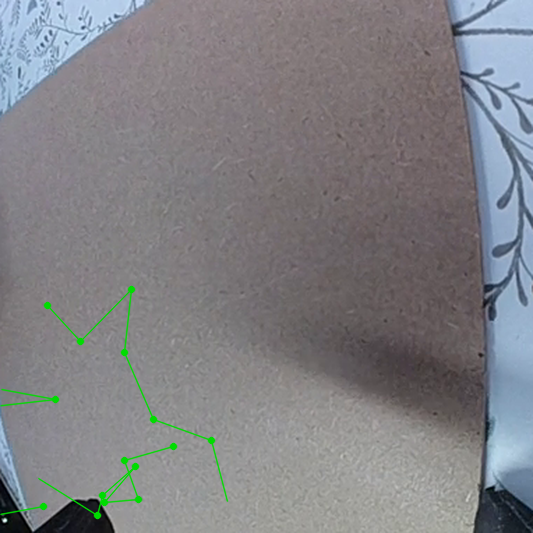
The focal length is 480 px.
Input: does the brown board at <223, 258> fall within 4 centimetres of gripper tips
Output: no
